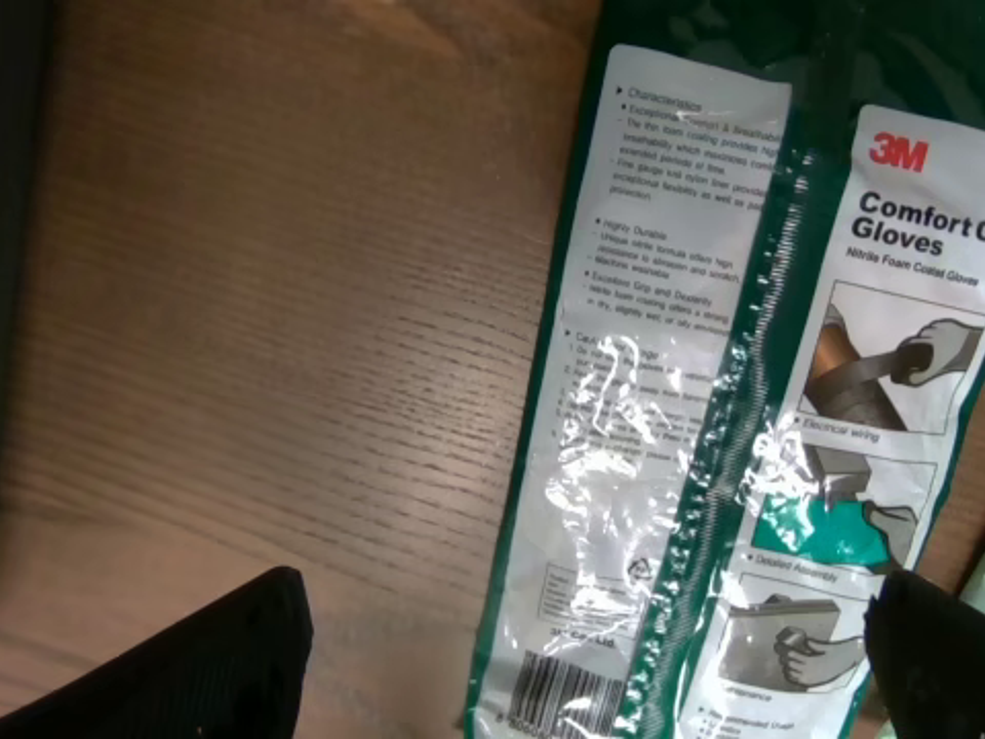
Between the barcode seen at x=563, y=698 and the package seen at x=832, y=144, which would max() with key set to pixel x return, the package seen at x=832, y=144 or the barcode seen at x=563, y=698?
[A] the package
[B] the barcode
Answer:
[A]
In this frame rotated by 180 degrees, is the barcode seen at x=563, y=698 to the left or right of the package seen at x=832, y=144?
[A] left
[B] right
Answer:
[B]
